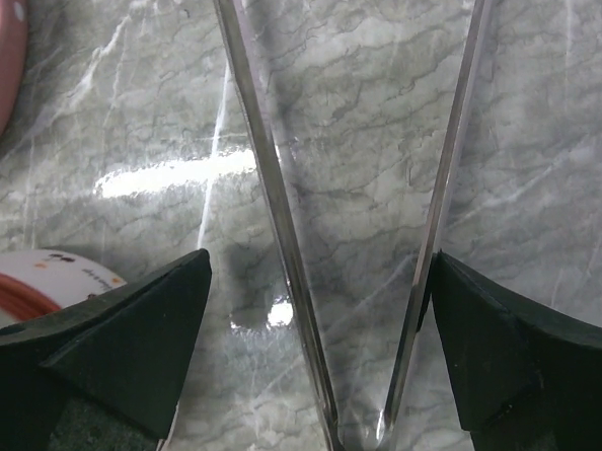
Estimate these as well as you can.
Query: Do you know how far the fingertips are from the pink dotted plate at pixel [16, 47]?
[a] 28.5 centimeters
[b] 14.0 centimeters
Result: b
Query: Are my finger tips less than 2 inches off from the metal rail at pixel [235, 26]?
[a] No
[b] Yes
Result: a
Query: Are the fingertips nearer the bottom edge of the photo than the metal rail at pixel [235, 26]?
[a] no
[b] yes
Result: b
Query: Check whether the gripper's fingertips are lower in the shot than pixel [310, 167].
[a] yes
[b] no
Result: a
